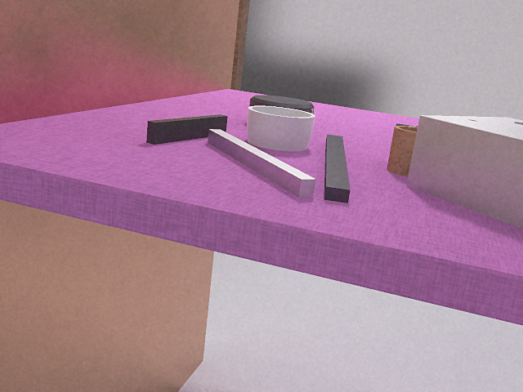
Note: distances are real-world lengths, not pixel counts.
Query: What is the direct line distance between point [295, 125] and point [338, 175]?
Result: 13.3 centimeters
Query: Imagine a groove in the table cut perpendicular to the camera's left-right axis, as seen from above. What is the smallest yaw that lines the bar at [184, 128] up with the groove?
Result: 32°
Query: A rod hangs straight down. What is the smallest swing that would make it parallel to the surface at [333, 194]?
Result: 0°
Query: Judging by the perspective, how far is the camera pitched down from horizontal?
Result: 16°
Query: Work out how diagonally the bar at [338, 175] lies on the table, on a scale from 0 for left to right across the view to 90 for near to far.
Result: 83°
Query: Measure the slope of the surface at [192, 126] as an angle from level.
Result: 90°
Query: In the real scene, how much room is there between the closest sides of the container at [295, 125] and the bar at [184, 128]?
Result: 2.6 centimeters
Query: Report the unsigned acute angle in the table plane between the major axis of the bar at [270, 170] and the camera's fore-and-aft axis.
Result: 29°
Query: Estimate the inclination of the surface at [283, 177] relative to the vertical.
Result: 0°
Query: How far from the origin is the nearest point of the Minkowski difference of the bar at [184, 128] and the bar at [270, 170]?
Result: 1.9 centimeters
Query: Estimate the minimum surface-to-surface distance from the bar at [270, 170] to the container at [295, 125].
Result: 3.4 centimeters
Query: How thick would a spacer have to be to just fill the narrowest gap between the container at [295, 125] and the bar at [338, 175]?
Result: 1.8 centimeters
